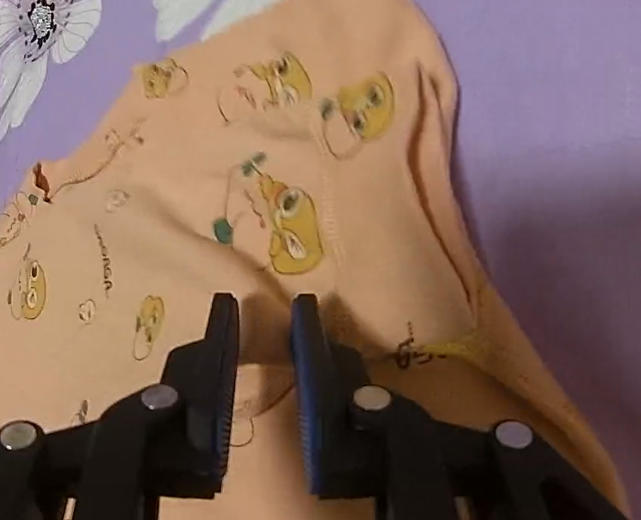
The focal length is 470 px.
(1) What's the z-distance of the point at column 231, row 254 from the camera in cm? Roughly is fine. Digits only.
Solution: 16
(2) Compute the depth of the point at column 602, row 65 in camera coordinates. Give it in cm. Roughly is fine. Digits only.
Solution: 11
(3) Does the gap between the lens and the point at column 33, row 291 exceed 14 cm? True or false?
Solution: true
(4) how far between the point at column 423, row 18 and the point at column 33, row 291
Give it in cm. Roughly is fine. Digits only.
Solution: 23
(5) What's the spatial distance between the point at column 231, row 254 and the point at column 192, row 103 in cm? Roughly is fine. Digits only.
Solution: 8
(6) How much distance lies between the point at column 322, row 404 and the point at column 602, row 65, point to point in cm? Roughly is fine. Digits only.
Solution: 12
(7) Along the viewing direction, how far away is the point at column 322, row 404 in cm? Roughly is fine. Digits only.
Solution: 8
